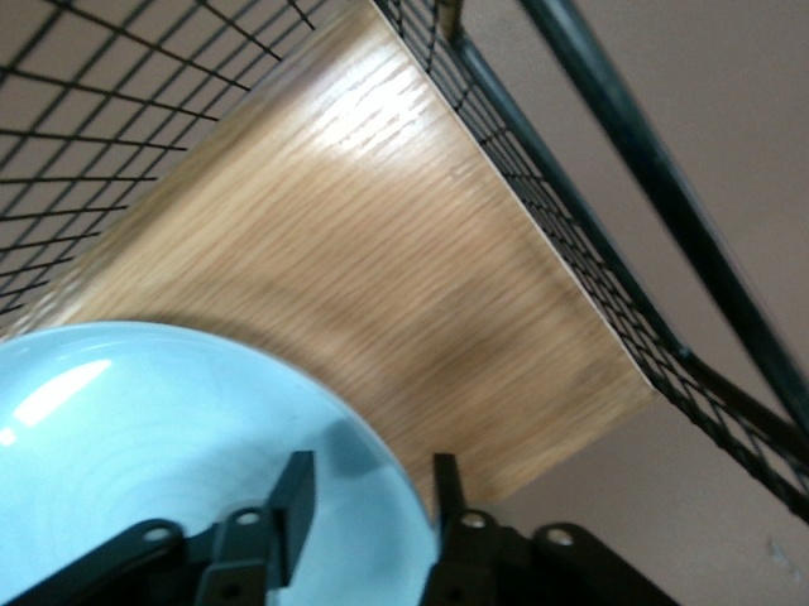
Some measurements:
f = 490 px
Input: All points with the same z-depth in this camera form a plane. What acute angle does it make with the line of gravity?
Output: 74 degrees
